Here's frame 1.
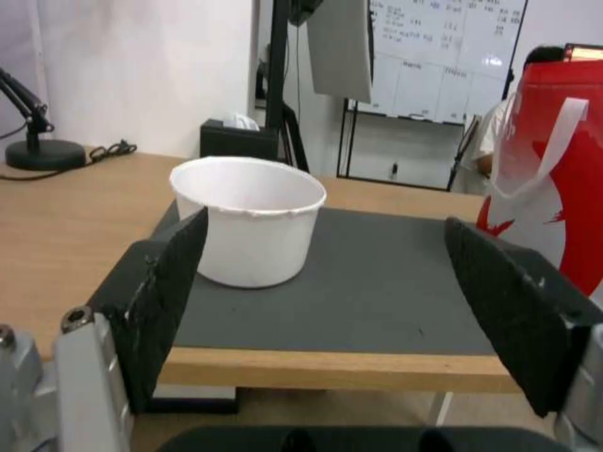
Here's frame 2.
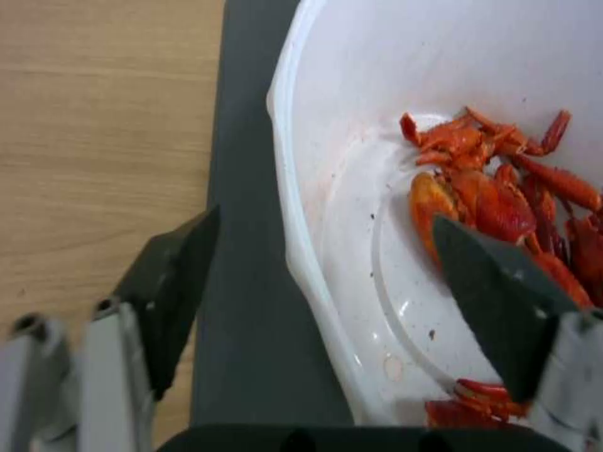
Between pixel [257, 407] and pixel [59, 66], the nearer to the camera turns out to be pixel [257, 407].
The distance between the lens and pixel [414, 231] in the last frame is 0.187 m.
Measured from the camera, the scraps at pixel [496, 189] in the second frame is 0.171 m away.
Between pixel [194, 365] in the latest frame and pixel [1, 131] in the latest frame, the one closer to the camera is pixel [194, 365] in the latest frame.
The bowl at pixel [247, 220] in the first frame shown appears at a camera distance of 0.363 m.
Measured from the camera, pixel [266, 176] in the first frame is 0.558 m away.
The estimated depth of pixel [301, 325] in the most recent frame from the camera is 0.169 m.
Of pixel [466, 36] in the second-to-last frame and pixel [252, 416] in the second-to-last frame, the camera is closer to pixel [252, 416] in the second-to-last frame.
